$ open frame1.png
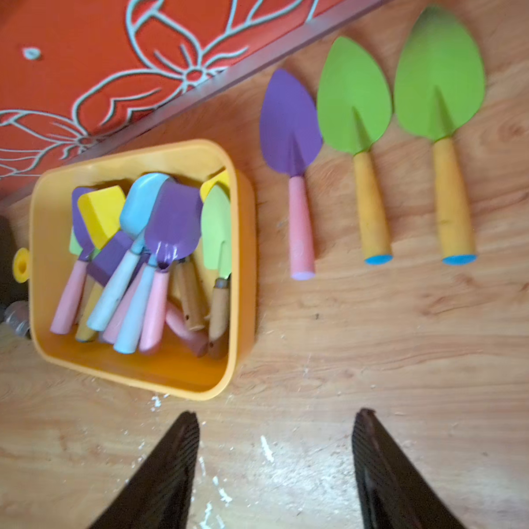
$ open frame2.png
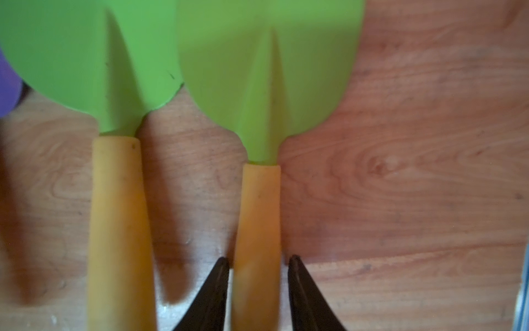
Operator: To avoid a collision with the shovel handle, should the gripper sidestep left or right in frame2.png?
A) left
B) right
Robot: B
